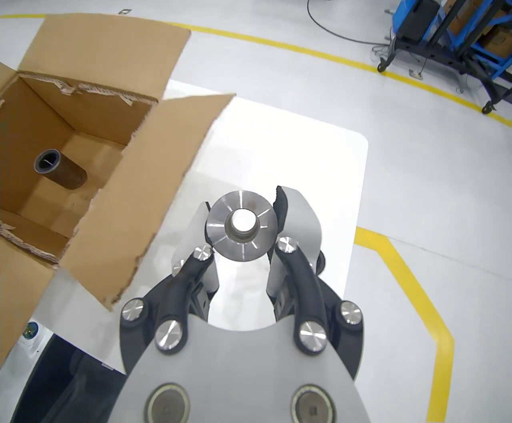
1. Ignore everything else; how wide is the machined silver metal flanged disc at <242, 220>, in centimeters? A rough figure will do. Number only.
4
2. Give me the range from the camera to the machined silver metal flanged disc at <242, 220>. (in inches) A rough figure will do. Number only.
4
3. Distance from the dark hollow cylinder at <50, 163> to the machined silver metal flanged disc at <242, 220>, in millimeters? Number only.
448
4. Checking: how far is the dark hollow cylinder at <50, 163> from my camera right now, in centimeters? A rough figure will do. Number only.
34
